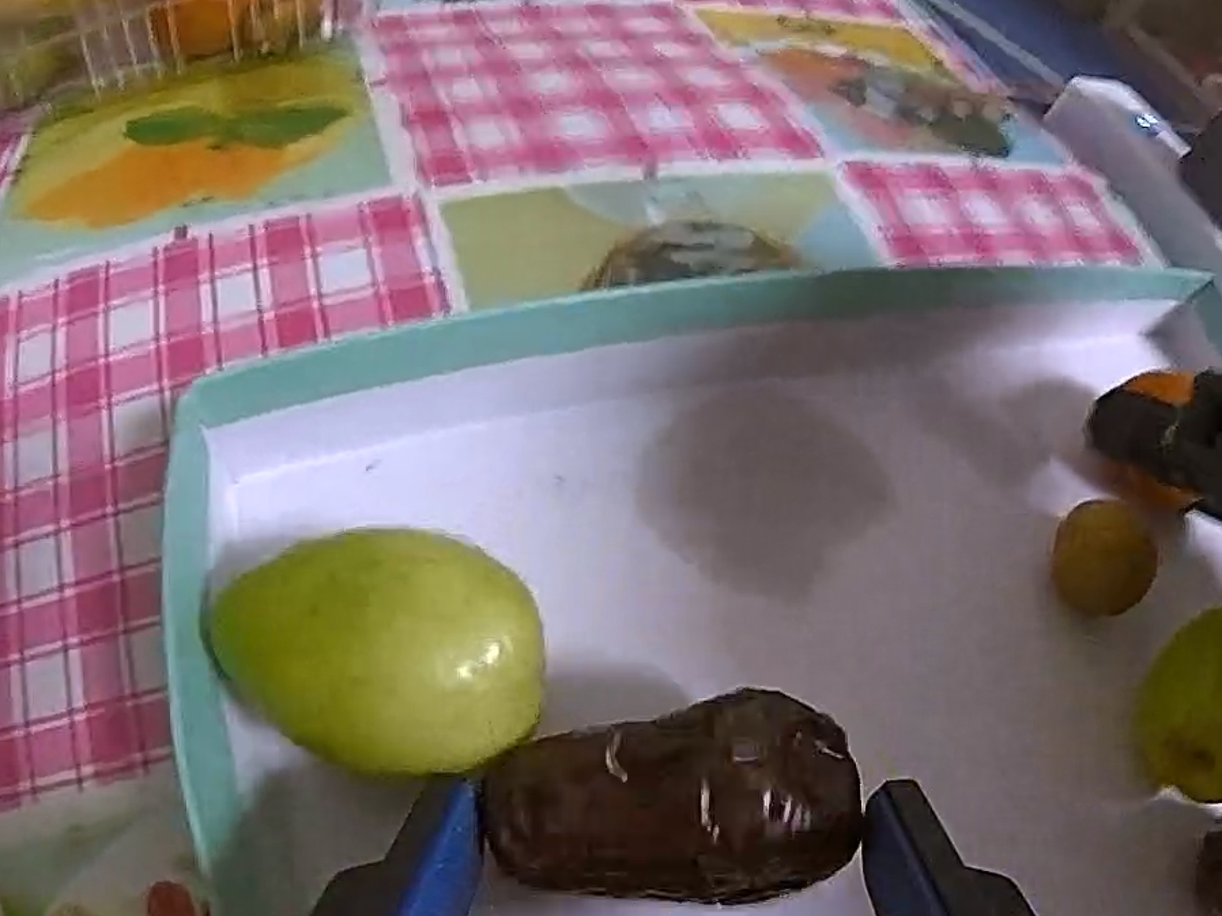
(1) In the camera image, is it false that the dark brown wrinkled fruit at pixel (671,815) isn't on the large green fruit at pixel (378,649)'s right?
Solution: yes
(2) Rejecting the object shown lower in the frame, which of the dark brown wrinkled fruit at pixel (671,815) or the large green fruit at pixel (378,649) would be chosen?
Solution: the large green fruit
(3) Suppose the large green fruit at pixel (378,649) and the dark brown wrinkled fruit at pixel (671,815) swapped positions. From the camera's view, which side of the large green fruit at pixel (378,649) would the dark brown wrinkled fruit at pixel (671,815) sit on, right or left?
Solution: left
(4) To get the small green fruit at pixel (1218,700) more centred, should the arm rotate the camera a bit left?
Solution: no
